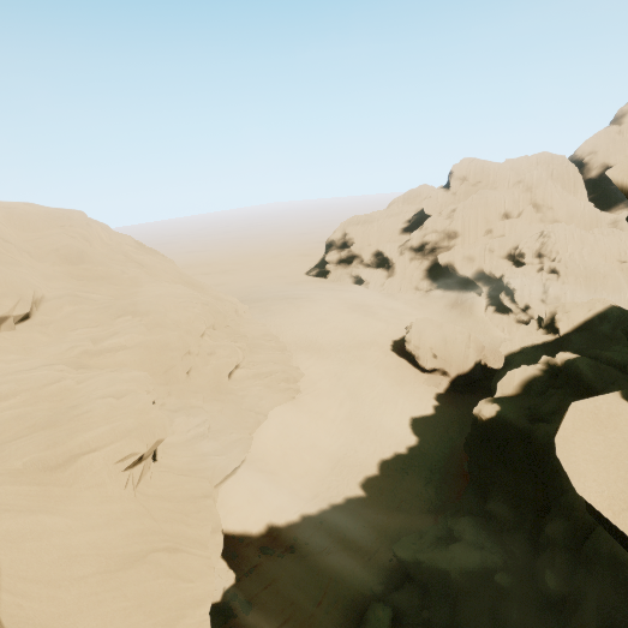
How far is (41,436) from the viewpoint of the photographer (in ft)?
46.4

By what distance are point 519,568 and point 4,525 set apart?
19.1 m

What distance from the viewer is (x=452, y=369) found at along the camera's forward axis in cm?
4291

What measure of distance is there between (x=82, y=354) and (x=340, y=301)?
4889 cm

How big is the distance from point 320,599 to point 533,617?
9.54m

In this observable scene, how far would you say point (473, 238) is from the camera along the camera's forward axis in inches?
3038

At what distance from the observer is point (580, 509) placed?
16246 mm

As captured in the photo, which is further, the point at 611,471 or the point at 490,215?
the point at 490,215

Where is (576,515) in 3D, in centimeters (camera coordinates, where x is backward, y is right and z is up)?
(-1619, 1128, -860)

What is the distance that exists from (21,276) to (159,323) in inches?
301

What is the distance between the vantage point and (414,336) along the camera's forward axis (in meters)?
45.8

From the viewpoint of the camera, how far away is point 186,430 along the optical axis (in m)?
24.0

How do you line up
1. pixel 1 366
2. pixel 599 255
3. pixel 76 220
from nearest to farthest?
1. pixel 1 366
2. pixel 76 220
3. pixel 599 255

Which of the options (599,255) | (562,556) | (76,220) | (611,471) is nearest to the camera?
(611,471)

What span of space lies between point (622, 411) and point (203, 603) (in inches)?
565

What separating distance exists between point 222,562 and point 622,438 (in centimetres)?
2156

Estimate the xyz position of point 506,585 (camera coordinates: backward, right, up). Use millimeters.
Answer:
(-16697, 8364, -11717)

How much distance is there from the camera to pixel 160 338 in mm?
24996

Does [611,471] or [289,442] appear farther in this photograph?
[289,442]

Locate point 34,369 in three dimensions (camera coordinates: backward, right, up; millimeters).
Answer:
(-17695, -12190, -2379)

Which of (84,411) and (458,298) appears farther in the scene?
(458,298)

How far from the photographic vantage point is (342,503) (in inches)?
1084

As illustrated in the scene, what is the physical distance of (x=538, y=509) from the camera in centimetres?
1745
